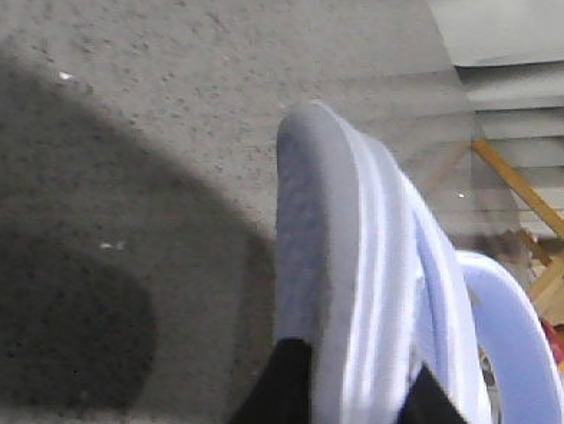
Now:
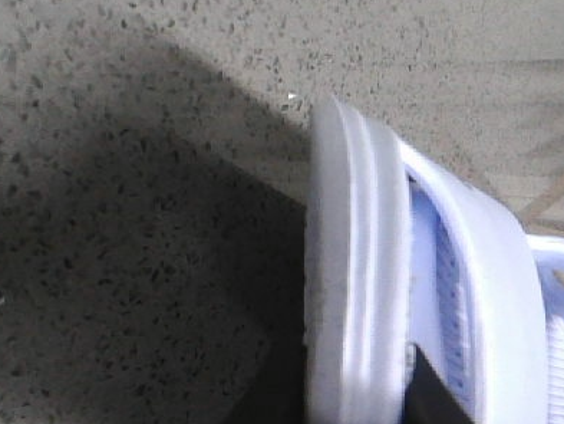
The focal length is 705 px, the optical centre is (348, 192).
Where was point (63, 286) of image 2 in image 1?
out of view
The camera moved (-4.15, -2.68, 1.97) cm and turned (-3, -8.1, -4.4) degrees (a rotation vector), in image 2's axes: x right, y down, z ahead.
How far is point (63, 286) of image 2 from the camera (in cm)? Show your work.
Match in image 1: out of view, so can't triangulate
Depth by eye ≈ 15.3 cm
